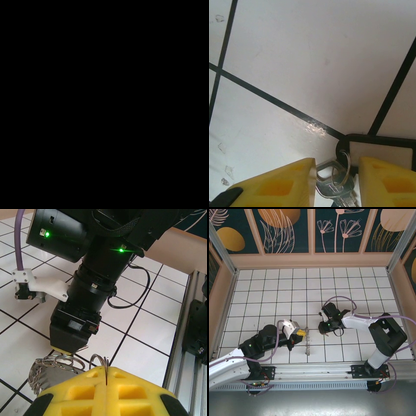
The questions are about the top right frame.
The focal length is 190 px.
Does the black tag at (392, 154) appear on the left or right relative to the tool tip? right
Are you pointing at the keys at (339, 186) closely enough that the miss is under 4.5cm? yes
